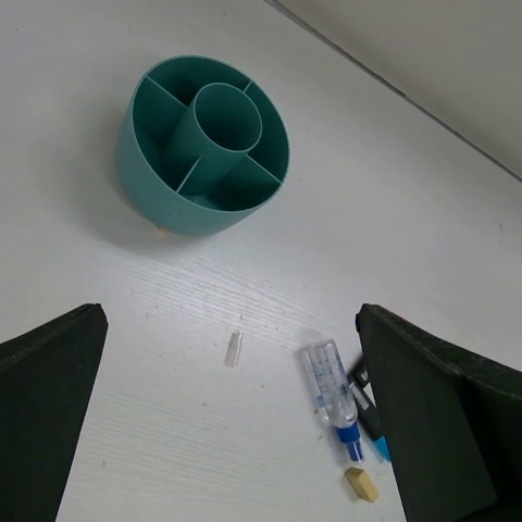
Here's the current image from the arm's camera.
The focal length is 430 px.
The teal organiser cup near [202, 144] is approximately 148 millimeters in width.
